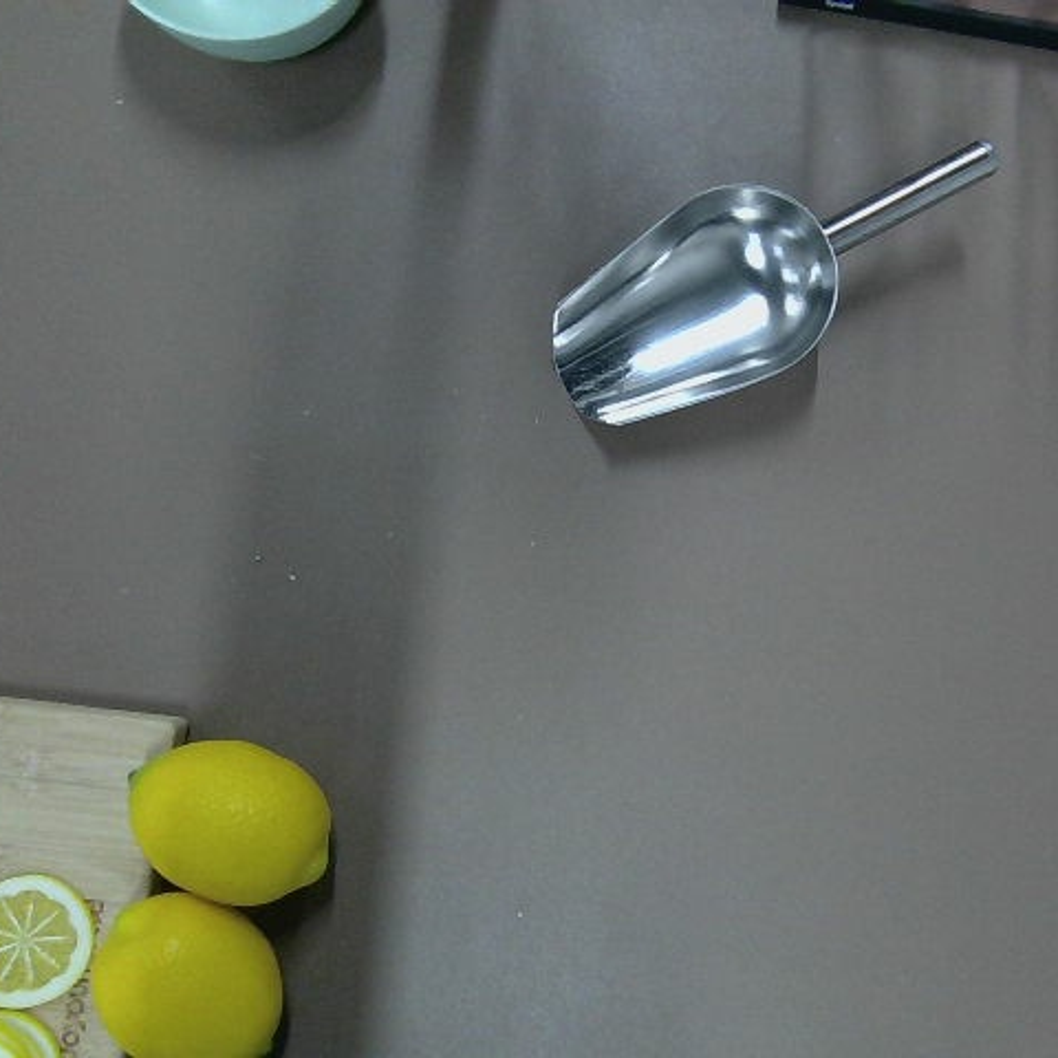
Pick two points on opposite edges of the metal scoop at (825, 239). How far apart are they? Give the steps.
Actual size ≈ 23.8 cm
Edges: (558, 373), (992, 156)
Size in pixels = sqrt((992 - 558)^2 + (373 - 156)^2) = 485 px
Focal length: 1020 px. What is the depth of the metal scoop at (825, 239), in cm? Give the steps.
Distance from the camera = focal length * actual size / size in pixels = 1020 * 23.8 / 485 = 50.1 cm
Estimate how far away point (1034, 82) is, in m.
0.568
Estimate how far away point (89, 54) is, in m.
0.524
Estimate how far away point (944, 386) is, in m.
0.543
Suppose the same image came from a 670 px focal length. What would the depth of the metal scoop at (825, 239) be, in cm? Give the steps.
Distance from the camera = focal length * actual size / size in pixels = 670 * 23.8 / 485 = 32.9 cm
